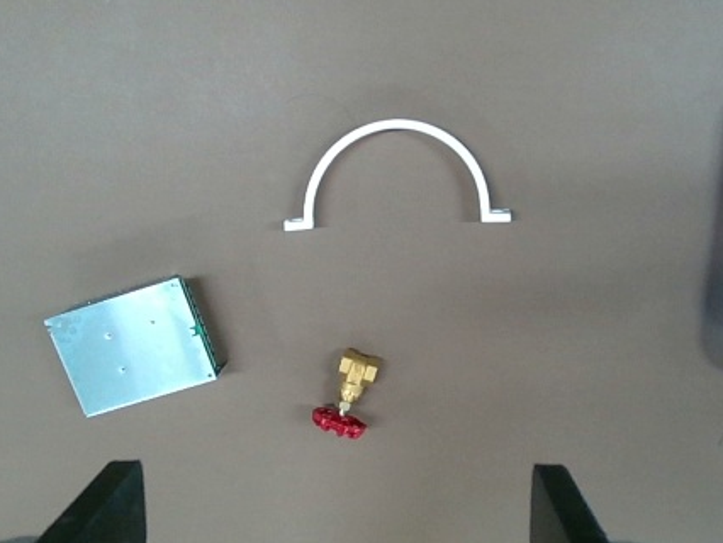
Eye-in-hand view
point (538, 270) depth: 60.1cm.
point (197, 7) distance from point (292, 194): 18.0cm.
depth to point (197, 7): 56.3cm.
point (353, 184) depth value: 59.1cm.
distance from point (353, 184) to point (472, 250): 12.4cm.
point (472, 250) camera distance: 60.0cm.
point (355, 170) observed depth: 58.8cm.
distance point (196, 285) to point (538, 270): 31.8cm.
